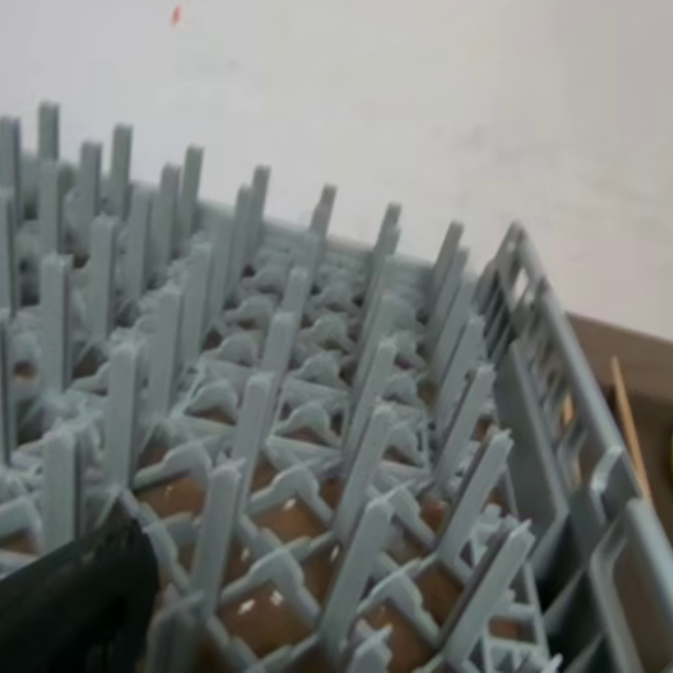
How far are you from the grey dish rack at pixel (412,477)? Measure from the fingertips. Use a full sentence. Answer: The gap between the jaw tips and the grey dish rack at pixel (412,477) is about 25.2 cm.
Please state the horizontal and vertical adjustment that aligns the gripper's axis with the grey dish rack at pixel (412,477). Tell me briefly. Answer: Move the gripper 0.4 cm left and 15.0 cm down.
